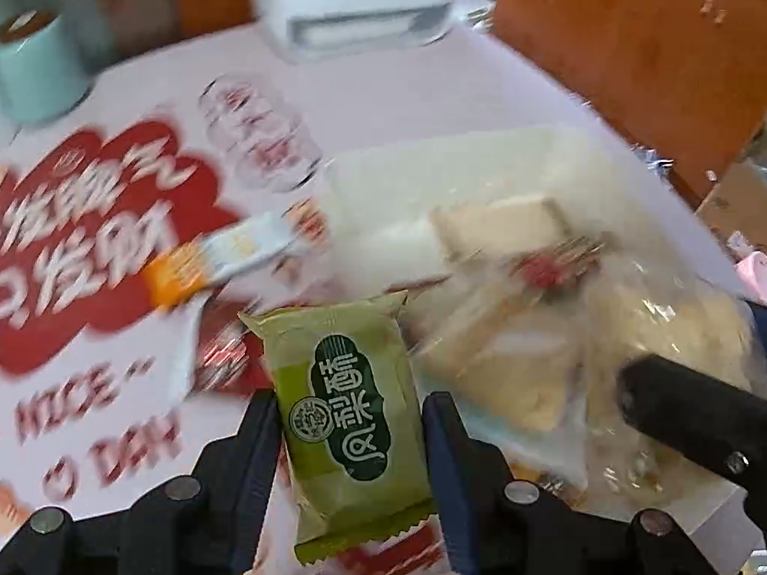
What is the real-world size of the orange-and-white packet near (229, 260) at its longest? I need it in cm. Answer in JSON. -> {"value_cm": 12.4}
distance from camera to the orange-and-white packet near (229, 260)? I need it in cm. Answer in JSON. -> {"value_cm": 34.5}
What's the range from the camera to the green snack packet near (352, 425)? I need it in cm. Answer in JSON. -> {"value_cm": 11.0}
